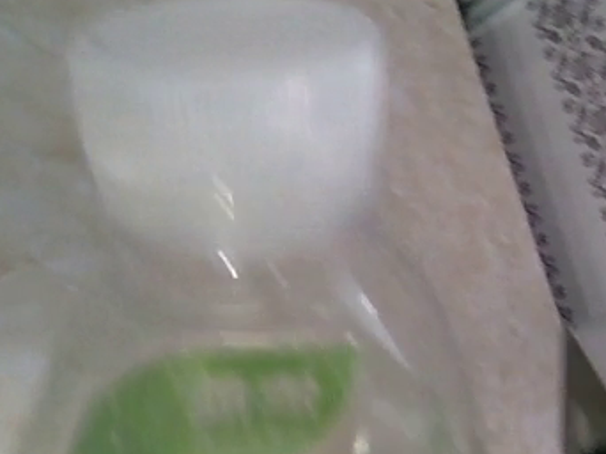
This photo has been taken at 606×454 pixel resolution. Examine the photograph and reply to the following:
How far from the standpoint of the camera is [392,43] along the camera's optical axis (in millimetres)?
626

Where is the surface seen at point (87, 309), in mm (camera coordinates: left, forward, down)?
(110, 364, 43)

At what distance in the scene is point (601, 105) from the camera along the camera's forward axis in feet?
2.263

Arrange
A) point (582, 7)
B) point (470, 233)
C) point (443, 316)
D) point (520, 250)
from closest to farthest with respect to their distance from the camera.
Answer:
point (443, 316) < point (470, 233) < point (520, 250) < point (582, 7)

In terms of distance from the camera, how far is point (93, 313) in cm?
36.5

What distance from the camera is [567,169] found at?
2.356 feet

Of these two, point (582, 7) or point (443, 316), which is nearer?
point (443, 316)

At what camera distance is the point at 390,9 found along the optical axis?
64.4cm

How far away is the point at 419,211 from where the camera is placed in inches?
22.31

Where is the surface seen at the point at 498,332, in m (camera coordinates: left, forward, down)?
(-0.167, 0.578, 0.089)

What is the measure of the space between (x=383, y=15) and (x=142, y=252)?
1.154 feet

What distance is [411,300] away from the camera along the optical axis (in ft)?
1.714

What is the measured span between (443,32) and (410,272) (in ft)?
0.914

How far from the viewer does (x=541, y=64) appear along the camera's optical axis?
2.421ft

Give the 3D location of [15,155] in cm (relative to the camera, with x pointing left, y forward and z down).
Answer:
(14.7, 37.1, -3.6)

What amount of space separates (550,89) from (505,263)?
8.76 inches

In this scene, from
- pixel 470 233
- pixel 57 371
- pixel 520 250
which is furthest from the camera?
pixel 520 250

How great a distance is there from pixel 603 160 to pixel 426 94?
0.677ft

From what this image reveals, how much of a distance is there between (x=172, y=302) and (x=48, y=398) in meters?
0.087

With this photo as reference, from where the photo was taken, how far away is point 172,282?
40.0 cm

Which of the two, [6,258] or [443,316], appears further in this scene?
[443,316]

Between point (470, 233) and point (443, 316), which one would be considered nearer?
point (443, 316)

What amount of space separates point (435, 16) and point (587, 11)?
158 mm
